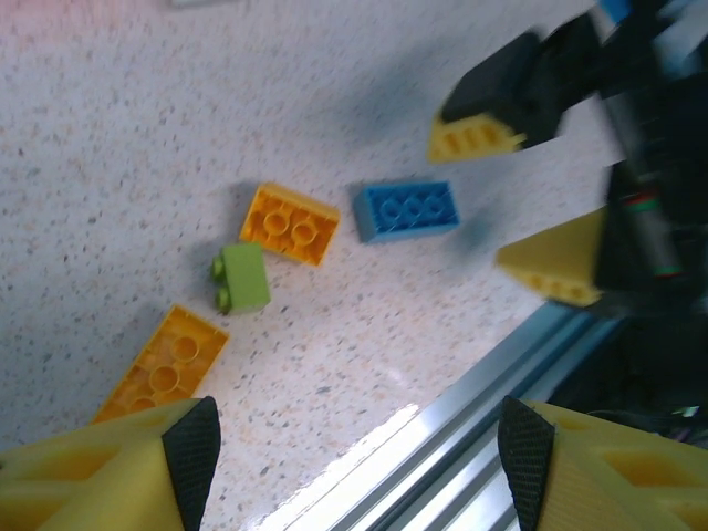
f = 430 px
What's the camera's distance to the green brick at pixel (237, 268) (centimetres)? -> 21.2 cm
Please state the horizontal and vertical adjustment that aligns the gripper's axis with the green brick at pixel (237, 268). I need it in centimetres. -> Left by 6.1 cm; down by 2.5 cm
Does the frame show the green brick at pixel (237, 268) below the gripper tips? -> No
